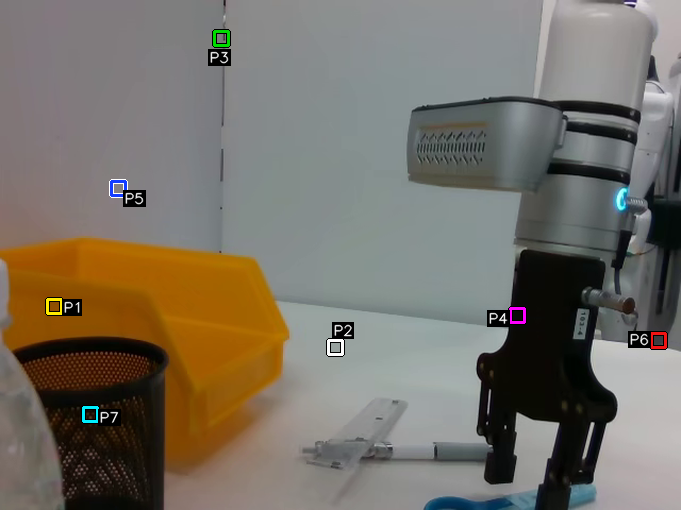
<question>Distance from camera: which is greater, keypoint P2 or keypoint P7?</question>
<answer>keypoint P2</answer>
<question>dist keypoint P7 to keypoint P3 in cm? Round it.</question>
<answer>66 centimetres</answer>
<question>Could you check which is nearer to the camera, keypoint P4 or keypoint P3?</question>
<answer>keypoint P4</answer>
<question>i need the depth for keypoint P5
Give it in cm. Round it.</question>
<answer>66 centimetres</answer>
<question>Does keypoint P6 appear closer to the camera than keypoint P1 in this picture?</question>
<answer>nope</answer>
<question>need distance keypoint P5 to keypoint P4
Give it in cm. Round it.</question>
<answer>46 centimetres</answer>
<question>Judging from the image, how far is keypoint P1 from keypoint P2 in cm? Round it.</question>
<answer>32 centimetres</answer>
